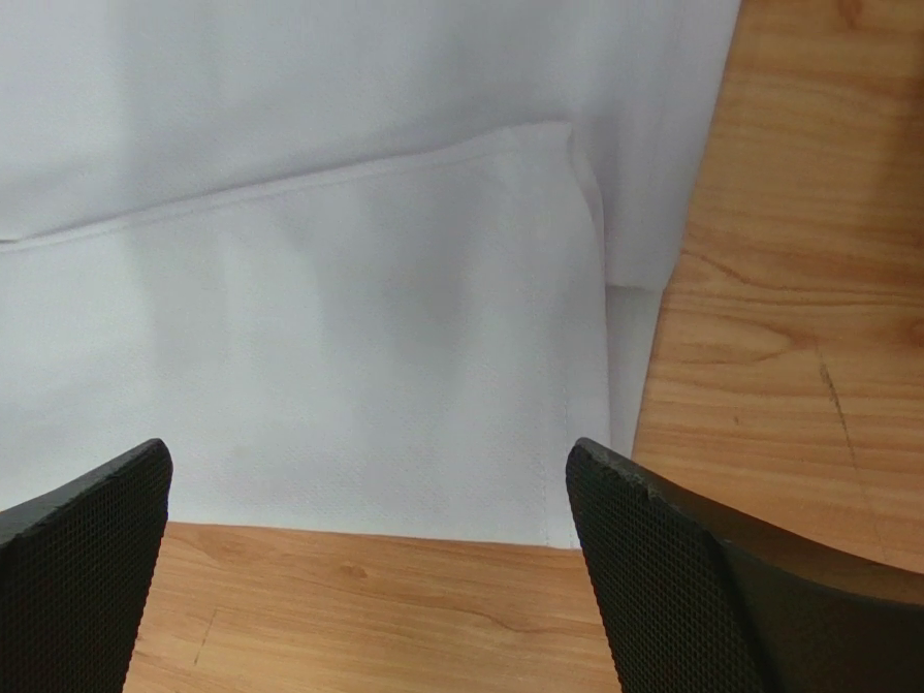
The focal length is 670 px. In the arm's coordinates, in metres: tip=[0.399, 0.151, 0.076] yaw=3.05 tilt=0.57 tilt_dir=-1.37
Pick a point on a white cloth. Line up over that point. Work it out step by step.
White cloth: at (329, 323)
Going straight down, the gripper lands at: (409, 364)
Error right in the image ≈ -0.024 m
Error up in the image ≈ 0.012 m
Image right, in the arm's axes = (cos(yaw), sin(yaw)) = (cos(3.05), sin(3.05)) = (-0.996, 0.091)
Image up, in the arm's axes = (-sin(yaw), cos(yaw)) = (-0.091, -0.996)
Move = error right × image right + error up × image up = -0.024 × (-0.996, 0.091) + 0.012 × (-0.091, -0.996) = (0.023, -0.014) m
Target = tip + move = (0.399, 0.151) + (0.023, -0.014) = (0.422, 0.137) m
Distance to move = √(0.023² + (-0.014)²) = 0.027 m
Lined up to begin with (within 0.02 m)? 0.027 ≥ 0.02, so no
